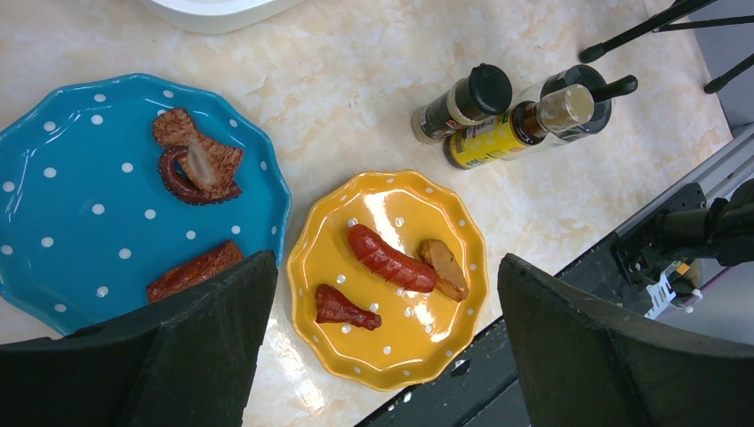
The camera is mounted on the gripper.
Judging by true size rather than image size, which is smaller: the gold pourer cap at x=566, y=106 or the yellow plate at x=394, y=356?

gold pourer cap

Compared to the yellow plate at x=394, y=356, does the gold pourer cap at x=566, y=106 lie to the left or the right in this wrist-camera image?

right

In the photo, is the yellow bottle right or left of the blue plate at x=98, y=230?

right

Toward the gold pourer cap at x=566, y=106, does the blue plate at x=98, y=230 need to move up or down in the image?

up

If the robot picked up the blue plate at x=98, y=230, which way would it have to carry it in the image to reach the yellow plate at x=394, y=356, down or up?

down

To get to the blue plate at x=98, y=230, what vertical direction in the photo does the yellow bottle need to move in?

down

